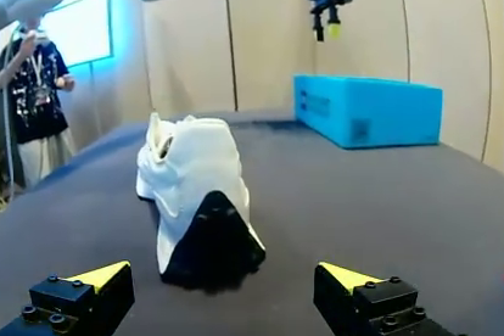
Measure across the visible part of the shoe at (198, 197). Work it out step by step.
Physical size: about 6.6 cm
Opposite edges: (158, 208), (245, 185)
Size in the image = sqrt((245 - 158)^2 + (208 - 185)^2) = 90 px
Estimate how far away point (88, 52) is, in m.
1.712
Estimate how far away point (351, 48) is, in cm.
166.9
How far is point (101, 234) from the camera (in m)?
0.262
